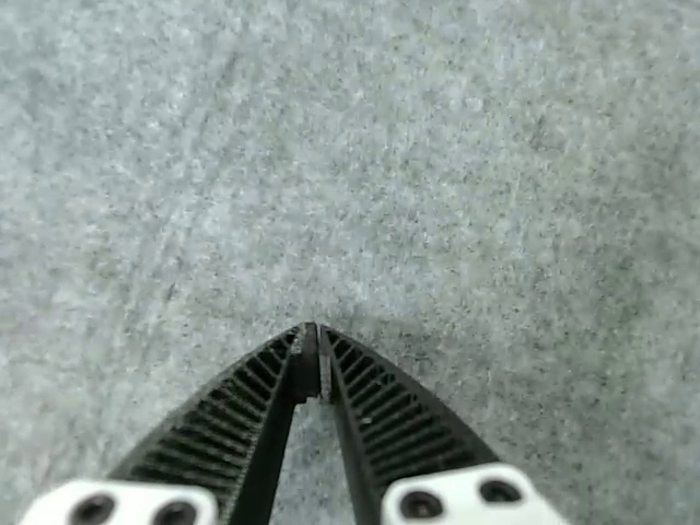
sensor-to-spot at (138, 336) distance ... 15.0 centimeters.
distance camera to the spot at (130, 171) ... 15.4 centimeters.
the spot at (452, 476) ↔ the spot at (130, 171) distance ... 12.7 centimeters.
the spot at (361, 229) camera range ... 14.8 centimeters.
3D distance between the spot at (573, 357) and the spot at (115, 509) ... 12.1 centimeters.
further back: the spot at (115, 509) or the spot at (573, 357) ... The spot at (573, 357).
